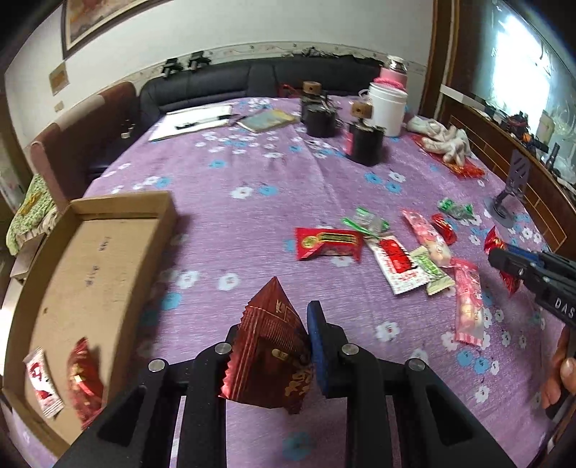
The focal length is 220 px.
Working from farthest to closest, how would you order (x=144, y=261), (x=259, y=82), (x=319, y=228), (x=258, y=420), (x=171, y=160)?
(x=259, y=82), (x=171, y=160), (x=319, y=228), (x=144, y=261), (x=258, y=420)

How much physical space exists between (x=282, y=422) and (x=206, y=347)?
0.079m

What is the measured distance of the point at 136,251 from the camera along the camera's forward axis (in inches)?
7.91

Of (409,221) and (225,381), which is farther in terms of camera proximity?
(409,221)

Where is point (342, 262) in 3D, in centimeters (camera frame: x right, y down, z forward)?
(5.4, 1.3, 19.8)

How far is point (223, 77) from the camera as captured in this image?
3.346 feet

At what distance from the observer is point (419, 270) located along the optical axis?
0.565 feet

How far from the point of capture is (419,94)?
3.856 ft

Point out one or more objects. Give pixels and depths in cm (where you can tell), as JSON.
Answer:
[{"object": "red packet", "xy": [85, 381]}, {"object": "white-red packet", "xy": [396, 262], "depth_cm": 18.2}, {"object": "white tub", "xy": [386, 108], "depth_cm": 33.9}, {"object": "cardboard box", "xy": [90, 259]}, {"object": "dark red pyramid snack", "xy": [270, 345], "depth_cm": 7.3}]

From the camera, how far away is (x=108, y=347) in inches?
5.26

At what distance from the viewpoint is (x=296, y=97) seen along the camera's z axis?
928 mm

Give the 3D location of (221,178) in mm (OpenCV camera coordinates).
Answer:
(-84, -94, 279)

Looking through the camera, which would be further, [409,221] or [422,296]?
[409,221]

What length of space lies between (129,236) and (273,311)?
225 mm

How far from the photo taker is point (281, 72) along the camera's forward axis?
40.93 inches

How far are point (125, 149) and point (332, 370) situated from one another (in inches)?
56.41

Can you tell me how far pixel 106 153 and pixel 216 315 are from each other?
1.404 meters

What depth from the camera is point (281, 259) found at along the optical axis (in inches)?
7.91
